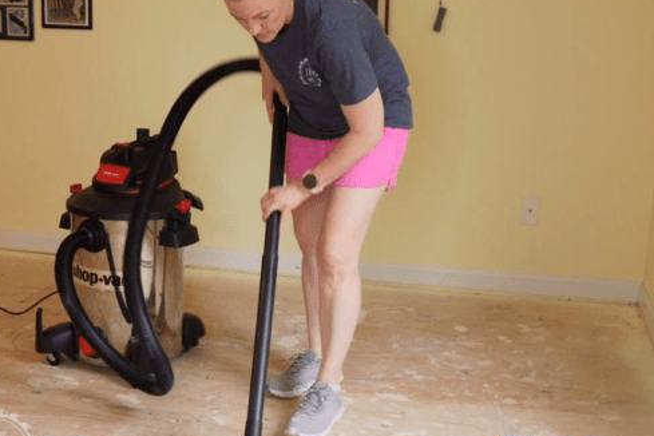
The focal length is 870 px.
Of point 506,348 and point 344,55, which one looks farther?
point 506,348

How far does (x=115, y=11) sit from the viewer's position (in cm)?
329

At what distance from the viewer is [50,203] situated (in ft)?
11.5

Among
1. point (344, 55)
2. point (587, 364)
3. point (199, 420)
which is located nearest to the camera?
point (344, 55)

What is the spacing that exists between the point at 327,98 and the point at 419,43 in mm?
1281

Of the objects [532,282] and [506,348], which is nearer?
[506,348]

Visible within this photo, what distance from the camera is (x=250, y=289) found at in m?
3.18

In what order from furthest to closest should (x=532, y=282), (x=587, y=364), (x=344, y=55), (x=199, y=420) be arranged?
(x=532, y=282), (x=587, y=364), (x=199, y=420), (x=344, y=55)

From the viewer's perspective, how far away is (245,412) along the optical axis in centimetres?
217

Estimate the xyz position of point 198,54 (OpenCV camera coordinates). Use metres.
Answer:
(-0.48, -0.61, 3.26)

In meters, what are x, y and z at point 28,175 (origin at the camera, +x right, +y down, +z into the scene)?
(-1.19, -0.17, 3.50)

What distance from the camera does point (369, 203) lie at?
202 cm

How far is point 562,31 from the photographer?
9.91ft

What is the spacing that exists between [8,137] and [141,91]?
0.60 m

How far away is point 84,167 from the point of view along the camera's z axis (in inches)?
135

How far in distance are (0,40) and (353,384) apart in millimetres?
2037

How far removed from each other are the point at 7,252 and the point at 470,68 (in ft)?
6.41

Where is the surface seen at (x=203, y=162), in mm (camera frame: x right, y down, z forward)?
(-468, -211, 3325)

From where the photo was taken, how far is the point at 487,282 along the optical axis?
10.6 ft

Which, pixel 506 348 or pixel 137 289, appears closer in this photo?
pixel 137 289

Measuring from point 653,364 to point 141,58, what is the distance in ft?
6.92

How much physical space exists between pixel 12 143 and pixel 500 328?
80.2 inches

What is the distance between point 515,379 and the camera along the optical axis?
7.97 ft
